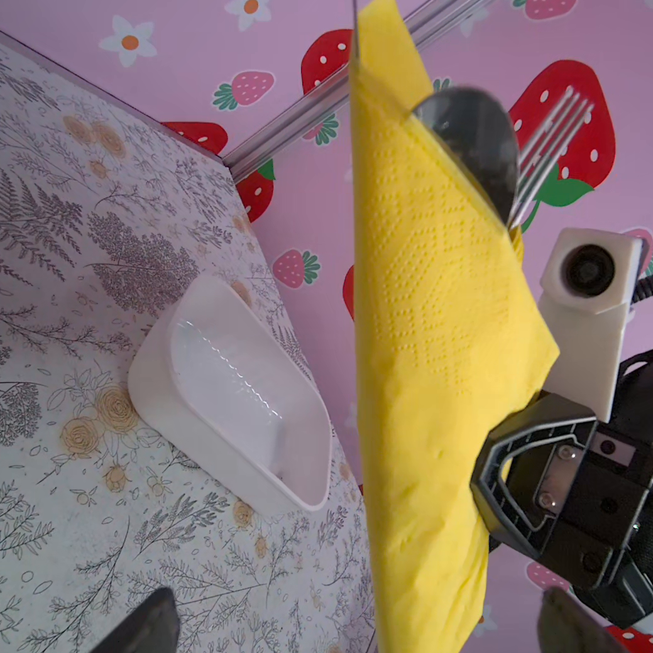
**Question:** How far does the camera sit from the napkin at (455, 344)?
a. 5.4 centimeters
b. 23.2 centimeters
c. 11.2 centimeters
**Answer:** c.

**Question:** If you want to line up with the napkin, is it a left or a right move?
a. left
b. right
**Answer:** b.

**Question:** To aim at the napkin, must I shift up or down in what my camera sees?
a. down
b. up
**Answer:** b.

